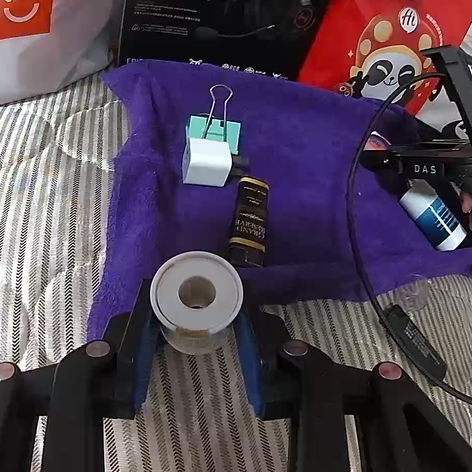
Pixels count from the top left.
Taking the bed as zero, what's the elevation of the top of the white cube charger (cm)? 3.2
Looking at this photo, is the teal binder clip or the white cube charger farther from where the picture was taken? teal binder clip
